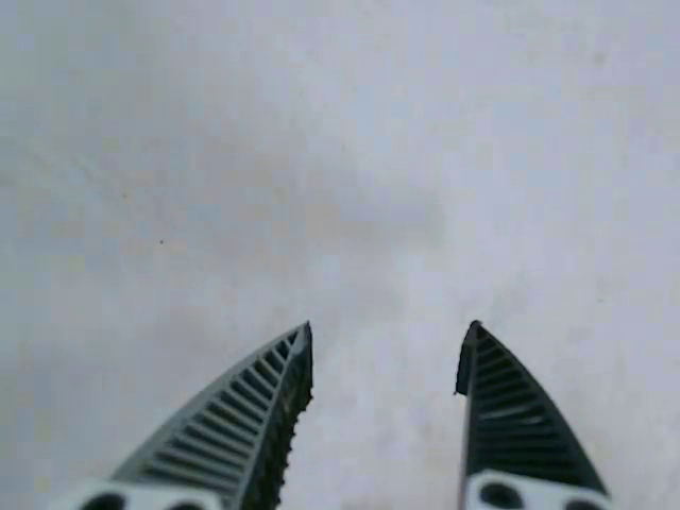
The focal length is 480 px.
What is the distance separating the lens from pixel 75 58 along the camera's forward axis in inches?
6.00

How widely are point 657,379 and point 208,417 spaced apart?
0.160 metres

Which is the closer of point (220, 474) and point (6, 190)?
point (220, 474)

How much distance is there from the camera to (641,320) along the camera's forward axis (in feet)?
0.565

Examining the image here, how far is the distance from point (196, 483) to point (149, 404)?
0.081 meters

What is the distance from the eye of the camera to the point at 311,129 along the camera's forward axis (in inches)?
6.32

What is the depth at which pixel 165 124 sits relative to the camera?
15.5 cm

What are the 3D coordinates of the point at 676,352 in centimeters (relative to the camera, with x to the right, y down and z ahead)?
(12.1, 3.4, 17.3)

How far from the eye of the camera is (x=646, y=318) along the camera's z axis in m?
0.172

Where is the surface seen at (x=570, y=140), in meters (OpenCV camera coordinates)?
(0.082, -0.041, 0.171)

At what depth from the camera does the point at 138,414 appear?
0.151m

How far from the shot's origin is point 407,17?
16.6 centimetres

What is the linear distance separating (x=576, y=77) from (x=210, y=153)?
0.131 meters

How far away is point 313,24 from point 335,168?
4.9 centimetres

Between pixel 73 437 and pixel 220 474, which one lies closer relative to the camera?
pixel 220 474

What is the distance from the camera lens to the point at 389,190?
0.163 m

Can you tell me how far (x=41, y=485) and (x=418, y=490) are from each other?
119mm

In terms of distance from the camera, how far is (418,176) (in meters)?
0.164

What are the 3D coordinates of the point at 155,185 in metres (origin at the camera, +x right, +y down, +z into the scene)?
(-0.059, -0.023, 0.154)

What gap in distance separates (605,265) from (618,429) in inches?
2.29
